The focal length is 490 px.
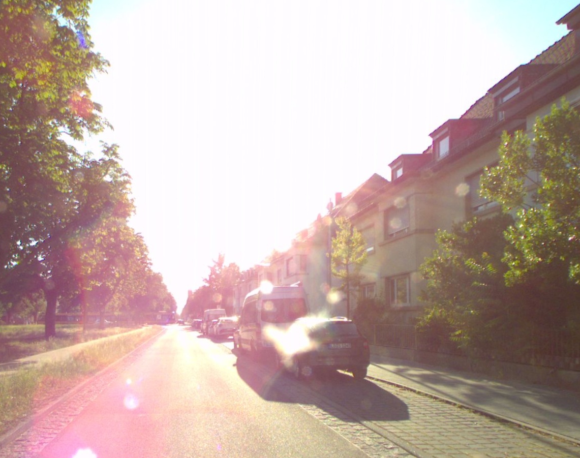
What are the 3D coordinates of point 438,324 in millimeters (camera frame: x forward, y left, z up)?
(15054, -3978, -2735)

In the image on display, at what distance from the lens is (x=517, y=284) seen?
476 inches

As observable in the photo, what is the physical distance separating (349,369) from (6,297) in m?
22.7

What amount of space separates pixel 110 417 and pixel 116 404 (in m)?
1.16

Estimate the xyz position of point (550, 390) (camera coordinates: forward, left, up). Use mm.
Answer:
(9904, -4513, -2939)

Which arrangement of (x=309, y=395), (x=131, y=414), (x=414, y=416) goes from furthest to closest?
(x=309, y=395) > (x=414, y=416) > (x=131, y=414)

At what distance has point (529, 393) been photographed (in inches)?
372

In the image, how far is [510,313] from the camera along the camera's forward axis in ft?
38.9

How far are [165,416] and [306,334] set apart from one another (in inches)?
208

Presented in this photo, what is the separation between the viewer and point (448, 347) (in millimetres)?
14320

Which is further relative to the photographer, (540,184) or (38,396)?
(540,184)

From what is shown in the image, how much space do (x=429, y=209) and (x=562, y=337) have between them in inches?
437

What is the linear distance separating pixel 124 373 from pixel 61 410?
18.3ft

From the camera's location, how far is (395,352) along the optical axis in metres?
17.3

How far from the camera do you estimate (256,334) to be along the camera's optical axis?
54.6 feet

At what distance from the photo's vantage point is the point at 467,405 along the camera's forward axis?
853cm

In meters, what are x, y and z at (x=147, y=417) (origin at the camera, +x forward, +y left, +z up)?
(6.75, 2.09, -2.73)

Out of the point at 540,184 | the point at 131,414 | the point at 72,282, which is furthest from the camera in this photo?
the point at 72,282

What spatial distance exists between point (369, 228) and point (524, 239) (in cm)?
1953

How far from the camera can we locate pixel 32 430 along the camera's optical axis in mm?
5851

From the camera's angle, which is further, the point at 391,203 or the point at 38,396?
the point at 391,203

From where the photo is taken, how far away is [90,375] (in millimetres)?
11392

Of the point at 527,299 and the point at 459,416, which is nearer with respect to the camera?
the point at 459,416
